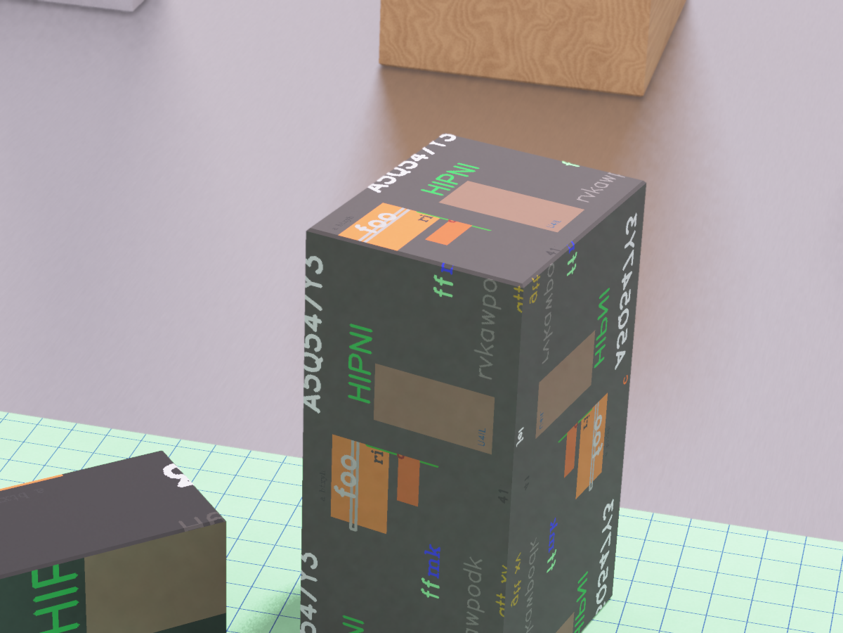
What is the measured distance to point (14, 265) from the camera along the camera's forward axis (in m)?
2.93

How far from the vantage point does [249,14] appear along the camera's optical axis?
372.8 cm

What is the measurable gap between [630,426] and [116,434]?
72.16 inches

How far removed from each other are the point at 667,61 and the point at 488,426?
3006 mm

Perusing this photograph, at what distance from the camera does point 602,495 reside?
72.4 cm

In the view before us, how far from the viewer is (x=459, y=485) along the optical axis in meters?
0.67

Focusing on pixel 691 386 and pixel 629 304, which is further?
pixel 691 386

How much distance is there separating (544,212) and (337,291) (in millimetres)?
61

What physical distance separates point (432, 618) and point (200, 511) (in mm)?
76

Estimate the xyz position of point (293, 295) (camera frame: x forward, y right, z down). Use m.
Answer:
(2.888, -0.149, -0.025)

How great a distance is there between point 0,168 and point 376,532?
256.7 centimetres

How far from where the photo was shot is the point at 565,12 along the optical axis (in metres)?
3.45

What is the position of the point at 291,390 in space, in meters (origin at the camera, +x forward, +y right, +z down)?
(2.681, -0.142, 0.081)

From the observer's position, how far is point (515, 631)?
68.7 centimetres

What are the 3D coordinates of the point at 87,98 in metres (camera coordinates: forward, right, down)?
(3.409, -0.462, -0.301)

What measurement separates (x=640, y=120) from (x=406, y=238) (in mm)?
2781

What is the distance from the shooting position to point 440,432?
0.66 meters

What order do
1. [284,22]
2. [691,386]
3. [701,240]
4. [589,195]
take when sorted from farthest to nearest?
1. [284,22]
2. [701,240]
3. [691,386]
4. [589,195]

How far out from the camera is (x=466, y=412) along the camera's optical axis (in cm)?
65.4

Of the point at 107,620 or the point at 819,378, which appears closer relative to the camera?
the point at 107,620

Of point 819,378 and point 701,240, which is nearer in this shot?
point 819,378

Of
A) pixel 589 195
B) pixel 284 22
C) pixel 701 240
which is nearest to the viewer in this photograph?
pixel 589 195

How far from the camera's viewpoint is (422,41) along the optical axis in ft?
11.56
